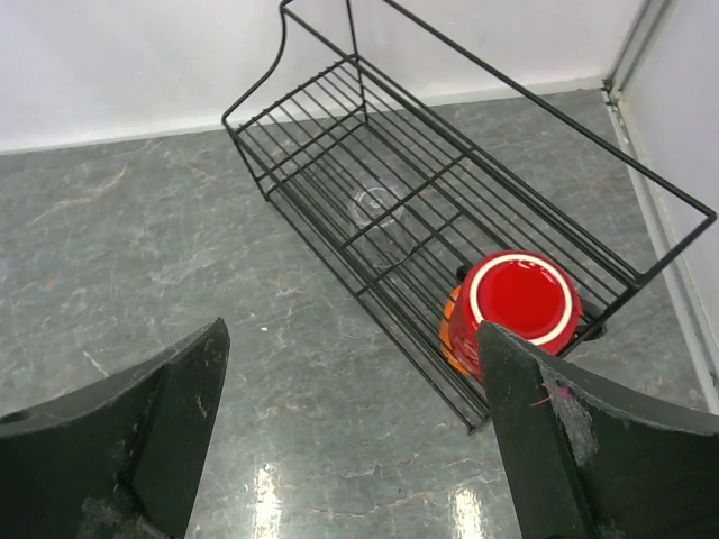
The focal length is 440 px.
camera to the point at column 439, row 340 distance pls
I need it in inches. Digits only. 20.6
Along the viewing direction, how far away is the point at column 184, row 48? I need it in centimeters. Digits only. 62.6
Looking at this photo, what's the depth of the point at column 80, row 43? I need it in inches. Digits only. 24.2
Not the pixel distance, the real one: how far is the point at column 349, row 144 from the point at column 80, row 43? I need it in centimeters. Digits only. 40.6
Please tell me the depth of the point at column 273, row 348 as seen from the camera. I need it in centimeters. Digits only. 55.8
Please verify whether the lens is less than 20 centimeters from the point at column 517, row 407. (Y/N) Y
